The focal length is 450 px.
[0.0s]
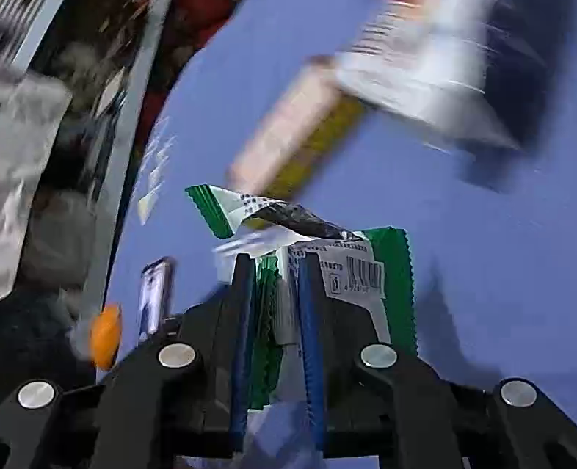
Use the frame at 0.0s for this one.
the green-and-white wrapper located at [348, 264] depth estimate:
13.1 cm.
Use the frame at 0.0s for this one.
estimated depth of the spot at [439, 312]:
16.6 cm.
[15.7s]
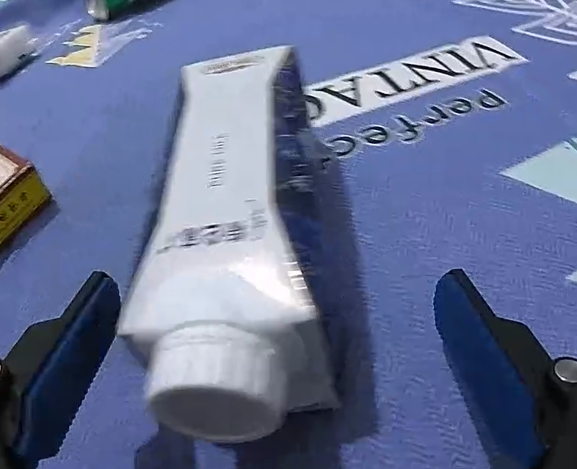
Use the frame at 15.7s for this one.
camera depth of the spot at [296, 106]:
14.9 cm.
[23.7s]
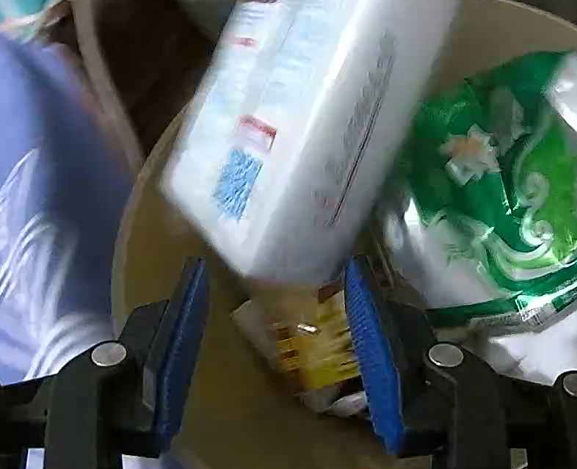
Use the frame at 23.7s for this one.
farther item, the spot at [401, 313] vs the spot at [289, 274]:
The spot at [289, 274].
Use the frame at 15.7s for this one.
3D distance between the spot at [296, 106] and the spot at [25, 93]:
27.0 cm.
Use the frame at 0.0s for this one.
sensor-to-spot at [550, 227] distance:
13.4 cm.
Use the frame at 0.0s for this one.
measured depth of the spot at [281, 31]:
37.9 cm.
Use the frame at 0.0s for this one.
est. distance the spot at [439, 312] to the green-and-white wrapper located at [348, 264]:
5.8 cm.
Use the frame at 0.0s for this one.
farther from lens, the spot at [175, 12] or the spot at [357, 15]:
The spot at [175, 12].
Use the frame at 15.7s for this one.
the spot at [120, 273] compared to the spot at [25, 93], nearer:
The spot at [120, 273].
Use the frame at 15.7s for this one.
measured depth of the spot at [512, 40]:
22.5 cm.
